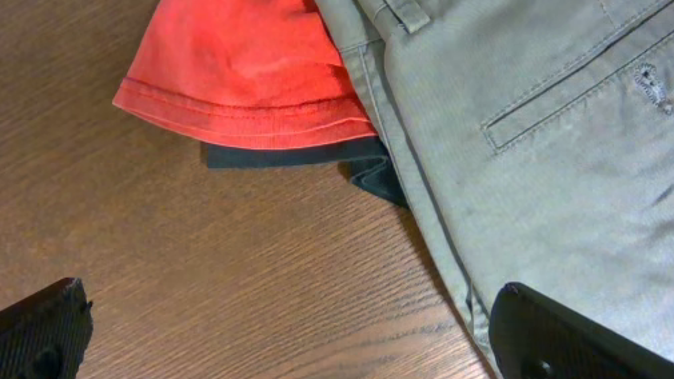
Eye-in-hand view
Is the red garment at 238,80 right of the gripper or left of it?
left
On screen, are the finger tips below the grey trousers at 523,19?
yes
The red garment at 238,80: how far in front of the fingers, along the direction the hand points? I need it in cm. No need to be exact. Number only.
14
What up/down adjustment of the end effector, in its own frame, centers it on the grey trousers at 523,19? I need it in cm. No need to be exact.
up 4
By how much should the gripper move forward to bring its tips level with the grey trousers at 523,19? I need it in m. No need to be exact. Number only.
0.12
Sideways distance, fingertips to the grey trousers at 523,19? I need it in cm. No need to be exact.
right 10
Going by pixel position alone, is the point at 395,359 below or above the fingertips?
below
